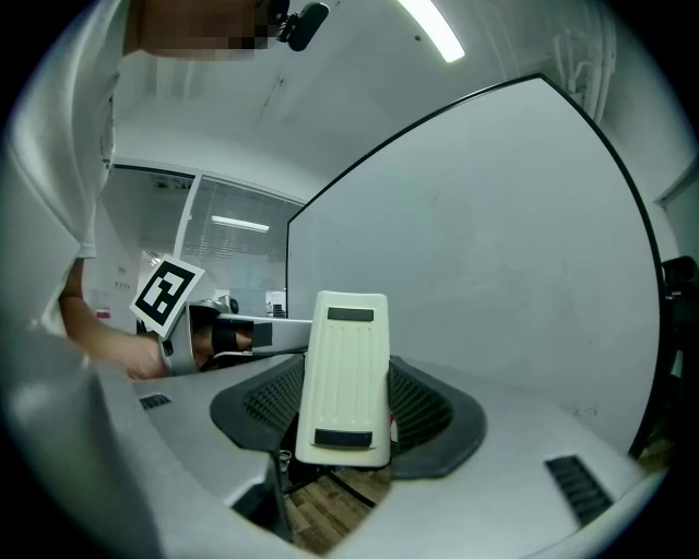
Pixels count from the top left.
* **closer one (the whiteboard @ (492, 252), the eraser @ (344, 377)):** the eraser
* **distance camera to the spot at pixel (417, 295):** 35.7 cm
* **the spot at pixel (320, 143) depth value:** 208.3 cm
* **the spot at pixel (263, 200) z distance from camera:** 146.6 cm
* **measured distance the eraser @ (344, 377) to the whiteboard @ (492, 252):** 33.2 cm
